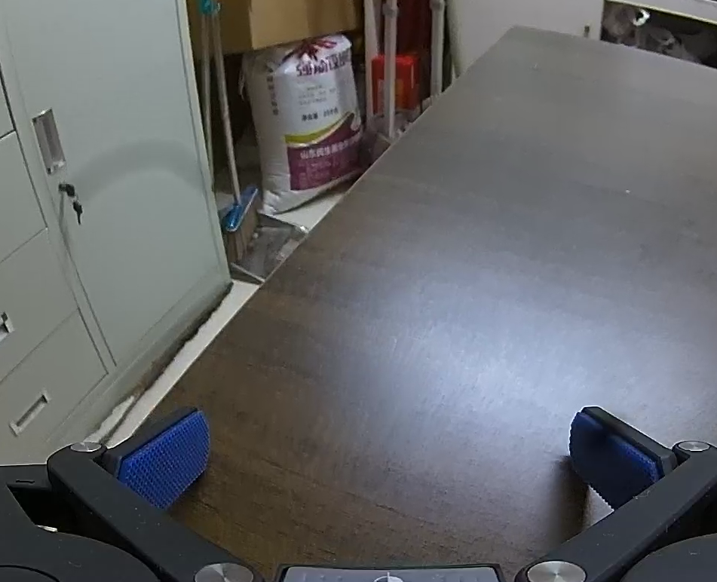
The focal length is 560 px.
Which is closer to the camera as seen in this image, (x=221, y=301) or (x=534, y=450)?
(x=534, y=450)

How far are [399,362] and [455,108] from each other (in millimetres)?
234

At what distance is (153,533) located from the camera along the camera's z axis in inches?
2.85

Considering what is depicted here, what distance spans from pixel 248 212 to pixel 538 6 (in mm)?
972

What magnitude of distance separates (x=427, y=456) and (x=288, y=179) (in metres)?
1.507

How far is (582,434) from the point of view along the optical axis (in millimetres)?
134

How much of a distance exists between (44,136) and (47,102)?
0.057m

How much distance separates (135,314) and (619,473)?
1135 mm

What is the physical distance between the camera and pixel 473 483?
14.8 centimetres

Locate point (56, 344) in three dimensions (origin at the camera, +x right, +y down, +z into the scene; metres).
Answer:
(-0.558, 0.100, 0.929)

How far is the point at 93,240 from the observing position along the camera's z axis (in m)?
0.957

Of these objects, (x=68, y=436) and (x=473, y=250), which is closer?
(x=473, y=250)

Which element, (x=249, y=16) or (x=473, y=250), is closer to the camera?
(x=473, y=250)

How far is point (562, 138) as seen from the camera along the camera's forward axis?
12.70 inches

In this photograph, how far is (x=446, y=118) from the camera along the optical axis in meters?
0.346

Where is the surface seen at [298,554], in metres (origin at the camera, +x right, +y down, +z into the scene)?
(-0.016, 0.068, 0.134)

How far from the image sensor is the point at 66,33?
75.9 centimetres

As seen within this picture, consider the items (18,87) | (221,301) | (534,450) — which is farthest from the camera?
(221,301)

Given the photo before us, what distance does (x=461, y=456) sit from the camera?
0.155 meters

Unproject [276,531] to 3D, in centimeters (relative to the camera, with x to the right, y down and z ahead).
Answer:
(-2.2, 6.4, 13.9)

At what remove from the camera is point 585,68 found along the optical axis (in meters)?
0.441

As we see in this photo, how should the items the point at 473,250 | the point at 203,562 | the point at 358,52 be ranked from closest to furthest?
the point at 203,562
the point at 473,250
the point at 358,52

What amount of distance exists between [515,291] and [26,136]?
0.840 meters
